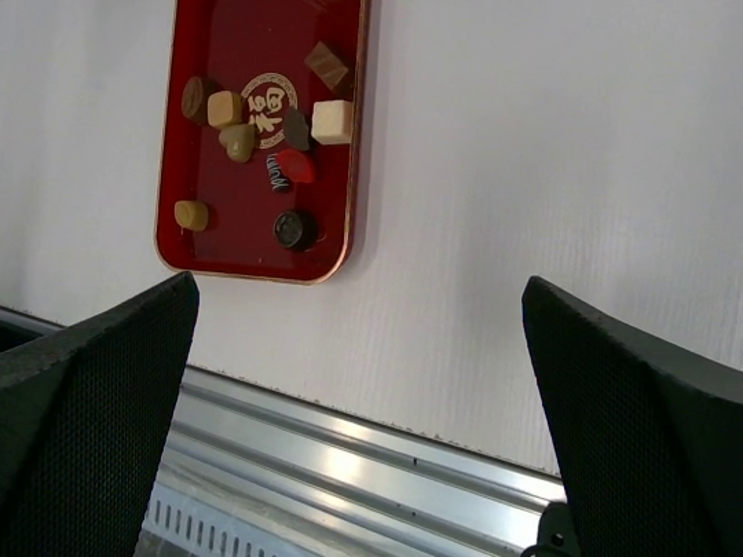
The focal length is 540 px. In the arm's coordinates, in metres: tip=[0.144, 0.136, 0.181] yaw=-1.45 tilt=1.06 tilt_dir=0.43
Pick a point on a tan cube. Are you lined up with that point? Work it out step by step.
Tan cube: pixel (333, 116)
Spot straight below the gripper: (508, 288)
Error right in the image: about -0.105 m
Error up in the image: about 0.108 m
Image right, in the arm's axes = (cos(yaw), sin(yaw)) = (cos(-1.45), sin(-1.45)) = (0.121, -0.993)
Image up, in the arm's axes = (-sin(yaw), cos(yaw)) = (0.993, 0.121)
Move = error right * image right + error up * image up = -0.105 * (0.121, -0.993) + 0.108 * (0.993, 0.121) = (0.095, 0.117) m
New position = tip + move = (0.144, 0.136) + (0.095, 0.117) = (0.239, 0.253) m
Distance to move = sqrt(0.095^2 + 0.117^2) = 0.151 m
Lined up (within 0.02 m)? 0.151 >= 0.02, so no
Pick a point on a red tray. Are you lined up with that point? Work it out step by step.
Red tray: pixel (257, 6)
Spot straight below the gripper: (508, 288)
Error right in the image: about -0.180 m
Error up in the image: about 0.207 m
Image right, in the arm's axes = (cos(yaw), sin(yaw)) = (cos(-1.45), sin(-1.45)) = (0.121, -0.993)
Image up, in the arm's axes = (-sin(yaw), cos(yaw)) = (0.993, 0.121)
Move = error right * image right + error up * image up = -0.180 * (0.121, -0.993) + 0.207 * (0.993, 0.121) = (0.184, 0.204) m
New position = tip + move = (0.144, 0.136) + (0.184, 0.204) = (0.328, 0.340) m
Distance to move = sqrt(0.184^2 + 0.204^2) = 0.275 m
Lined up (within 0.02 m)? 0.275 >= 0.02, so no
